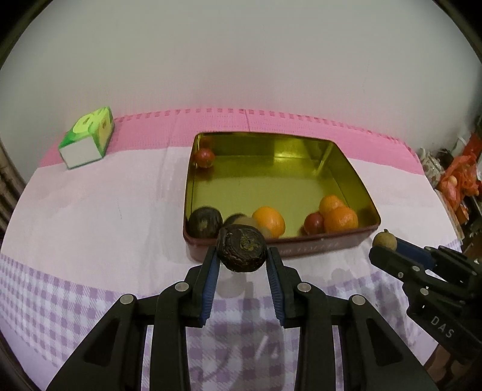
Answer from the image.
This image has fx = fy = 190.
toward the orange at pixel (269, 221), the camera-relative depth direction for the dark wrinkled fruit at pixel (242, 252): farther
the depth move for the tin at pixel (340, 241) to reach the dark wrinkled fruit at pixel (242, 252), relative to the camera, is closer
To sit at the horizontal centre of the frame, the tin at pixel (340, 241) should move left.
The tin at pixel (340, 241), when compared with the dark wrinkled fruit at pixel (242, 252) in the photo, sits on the right.
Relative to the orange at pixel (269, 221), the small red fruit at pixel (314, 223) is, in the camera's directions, 57 mm to the right, 5 mm down and 13 mm forward.
